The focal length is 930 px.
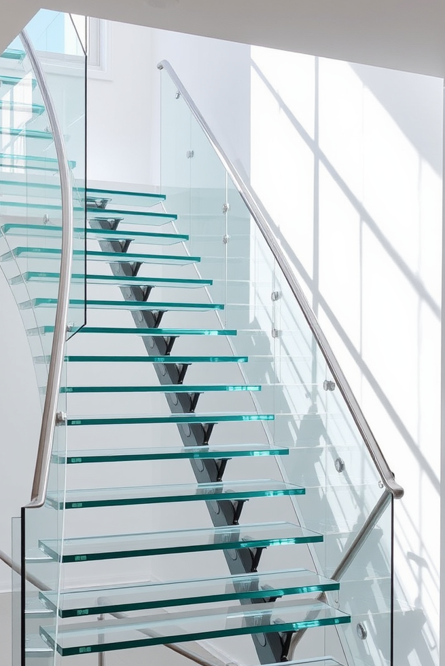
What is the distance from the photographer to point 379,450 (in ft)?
12.9

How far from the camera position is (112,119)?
8.80 m

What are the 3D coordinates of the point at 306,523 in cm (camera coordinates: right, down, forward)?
(41, 94, 452)

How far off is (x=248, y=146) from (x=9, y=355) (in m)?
3.10

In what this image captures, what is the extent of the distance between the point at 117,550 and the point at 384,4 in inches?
90.1

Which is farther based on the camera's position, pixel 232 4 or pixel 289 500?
pixel 289 500

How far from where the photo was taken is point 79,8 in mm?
3195

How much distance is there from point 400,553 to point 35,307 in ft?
7.06

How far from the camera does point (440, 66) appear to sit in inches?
150

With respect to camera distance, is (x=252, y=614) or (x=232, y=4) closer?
(x=232, y=4)

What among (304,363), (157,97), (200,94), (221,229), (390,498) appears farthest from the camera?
(157,97)

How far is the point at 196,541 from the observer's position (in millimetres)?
4053

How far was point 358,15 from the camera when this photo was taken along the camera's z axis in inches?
128

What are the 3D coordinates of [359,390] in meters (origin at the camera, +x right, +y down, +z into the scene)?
(0.71, 0.30, 4.79)

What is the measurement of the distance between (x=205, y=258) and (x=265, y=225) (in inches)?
33.3

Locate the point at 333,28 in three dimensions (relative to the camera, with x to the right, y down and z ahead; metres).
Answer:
(0.39, -1.08, 3.38)

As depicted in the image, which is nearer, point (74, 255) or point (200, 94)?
point (74, 255)

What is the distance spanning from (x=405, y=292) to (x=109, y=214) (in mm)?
2479

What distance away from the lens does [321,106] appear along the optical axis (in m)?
5.25

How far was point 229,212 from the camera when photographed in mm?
5630

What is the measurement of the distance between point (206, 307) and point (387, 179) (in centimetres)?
142

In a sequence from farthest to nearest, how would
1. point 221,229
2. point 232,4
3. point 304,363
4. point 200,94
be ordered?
1. point 200,94
2. point 221,229
3. point 304,363
4. point 232,4

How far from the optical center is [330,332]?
200 inches
